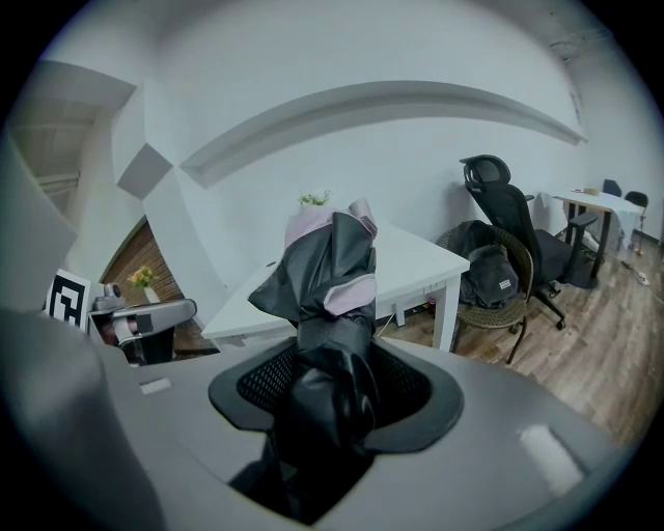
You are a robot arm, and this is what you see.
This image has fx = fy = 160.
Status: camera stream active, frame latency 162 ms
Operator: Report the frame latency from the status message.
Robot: 162 ms
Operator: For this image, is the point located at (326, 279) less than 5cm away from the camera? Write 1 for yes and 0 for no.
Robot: 0
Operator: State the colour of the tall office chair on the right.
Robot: The tall office chair is black.
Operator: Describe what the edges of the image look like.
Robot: The corners fade to black, as in a fisheye lens view.
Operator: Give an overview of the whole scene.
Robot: This is a wide, curved view of a room with pale walls and a wood-look floor. A black and pale pink item stands in the centre in front of a white table. Chairs, a dark bag and another table are on the right, and there is a black-and-white square marker on the left.
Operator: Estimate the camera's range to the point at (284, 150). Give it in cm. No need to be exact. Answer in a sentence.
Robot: The distance between the lens and the point at (284, 150) is 70cm.
